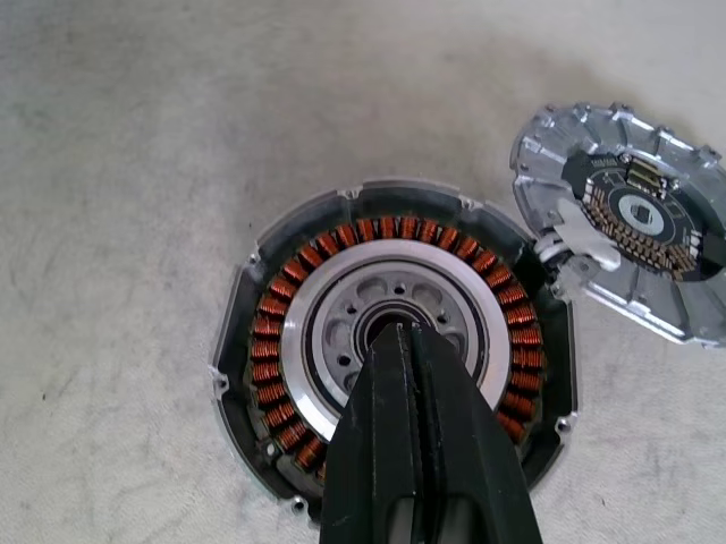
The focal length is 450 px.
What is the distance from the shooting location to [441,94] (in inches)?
7.17

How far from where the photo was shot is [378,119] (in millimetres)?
177

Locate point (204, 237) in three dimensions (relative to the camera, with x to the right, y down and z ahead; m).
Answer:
(-0.053, -0.012, 0.157)

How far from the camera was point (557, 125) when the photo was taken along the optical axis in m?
0.147

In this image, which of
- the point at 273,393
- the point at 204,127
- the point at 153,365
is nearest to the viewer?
the point at 273,393

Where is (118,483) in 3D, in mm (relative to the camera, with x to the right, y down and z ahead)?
(-68, 60, 126)

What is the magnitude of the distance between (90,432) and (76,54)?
0.168 meters

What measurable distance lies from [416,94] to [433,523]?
0.533ft

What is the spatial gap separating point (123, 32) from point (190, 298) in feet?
0.473

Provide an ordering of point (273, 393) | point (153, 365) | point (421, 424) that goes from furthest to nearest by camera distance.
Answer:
1. point (153, 365)
2. point (273, 393)
3. point (421, 424)

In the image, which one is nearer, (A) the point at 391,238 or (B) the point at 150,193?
(A) the point at 391,238

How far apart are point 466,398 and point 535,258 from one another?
0.205 ft

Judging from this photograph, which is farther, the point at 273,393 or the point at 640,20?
the point at 640,20

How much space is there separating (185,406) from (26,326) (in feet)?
0.207

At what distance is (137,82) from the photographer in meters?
0.191

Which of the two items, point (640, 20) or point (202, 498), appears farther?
point (640, 20)

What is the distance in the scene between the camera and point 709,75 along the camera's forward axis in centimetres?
18.1

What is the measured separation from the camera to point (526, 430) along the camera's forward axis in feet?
0.373

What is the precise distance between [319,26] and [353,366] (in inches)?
6.45

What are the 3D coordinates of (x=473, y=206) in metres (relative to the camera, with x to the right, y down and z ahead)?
(0.033, -0.019, 0.128)

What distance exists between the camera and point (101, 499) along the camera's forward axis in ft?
0.408

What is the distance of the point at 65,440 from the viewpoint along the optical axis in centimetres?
13.1

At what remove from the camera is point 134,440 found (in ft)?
0.428
